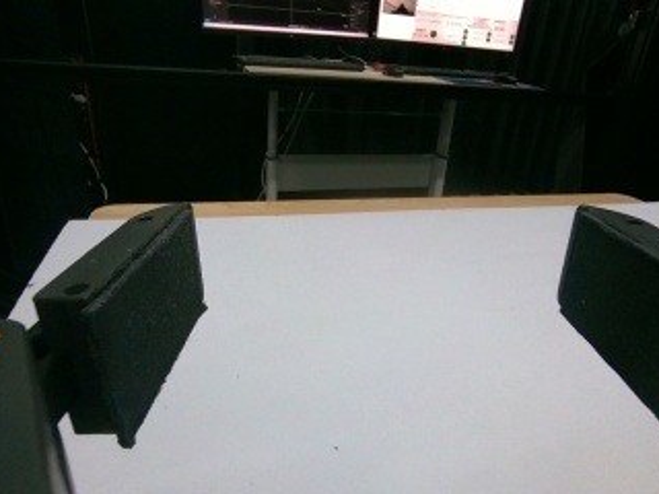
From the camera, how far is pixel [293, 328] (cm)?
31.0 cm
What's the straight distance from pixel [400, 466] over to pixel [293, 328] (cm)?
12.5 cm
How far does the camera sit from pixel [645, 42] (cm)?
110.9 cm
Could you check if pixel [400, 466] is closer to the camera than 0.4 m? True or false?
True
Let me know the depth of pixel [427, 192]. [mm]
2190 mm
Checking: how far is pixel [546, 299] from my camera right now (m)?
0.362 m
